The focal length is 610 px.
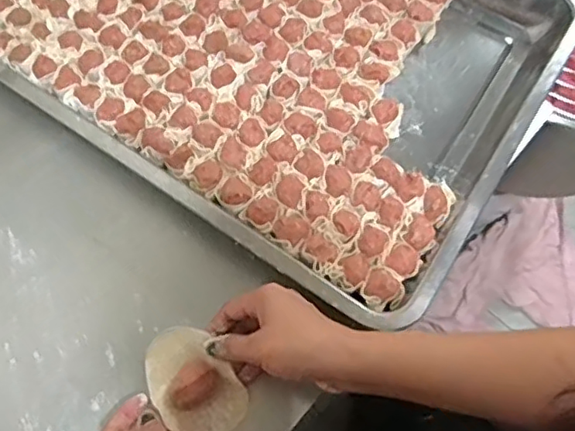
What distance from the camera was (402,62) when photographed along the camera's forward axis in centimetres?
57.9

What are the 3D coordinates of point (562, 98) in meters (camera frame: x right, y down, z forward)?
(0.347, -0.150, 0.778)

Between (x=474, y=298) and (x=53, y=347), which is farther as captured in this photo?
(x=474, y=298)

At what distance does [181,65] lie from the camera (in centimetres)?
55.8

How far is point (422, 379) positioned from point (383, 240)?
13.4 centimetres

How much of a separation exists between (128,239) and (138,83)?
0.14m

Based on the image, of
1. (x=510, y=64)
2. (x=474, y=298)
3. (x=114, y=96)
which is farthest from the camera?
(x=474, y=298)

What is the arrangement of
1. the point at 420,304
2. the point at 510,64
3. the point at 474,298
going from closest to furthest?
the point at 420,304
the point at 510,64
the point at 474,298

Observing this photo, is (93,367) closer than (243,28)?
Yes

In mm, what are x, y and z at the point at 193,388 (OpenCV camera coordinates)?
(-75, 134, 489)

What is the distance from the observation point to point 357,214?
0.52m

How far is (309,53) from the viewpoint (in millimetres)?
569

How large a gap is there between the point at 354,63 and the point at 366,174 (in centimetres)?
11.3

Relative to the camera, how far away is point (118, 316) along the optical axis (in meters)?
0.52

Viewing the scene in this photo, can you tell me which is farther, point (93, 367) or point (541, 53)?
point (541, 53)

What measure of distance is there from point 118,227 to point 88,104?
0.388ft

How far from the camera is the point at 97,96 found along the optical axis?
0.55 metres

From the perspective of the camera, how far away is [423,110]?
58.6 centimetres

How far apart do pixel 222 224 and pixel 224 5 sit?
0.766 feet

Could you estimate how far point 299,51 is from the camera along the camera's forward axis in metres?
0.57

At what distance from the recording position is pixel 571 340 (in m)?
0.38

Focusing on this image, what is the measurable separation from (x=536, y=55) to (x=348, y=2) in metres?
0.20

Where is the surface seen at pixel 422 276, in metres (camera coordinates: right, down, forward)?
(0.109, 0.048, 0.506)
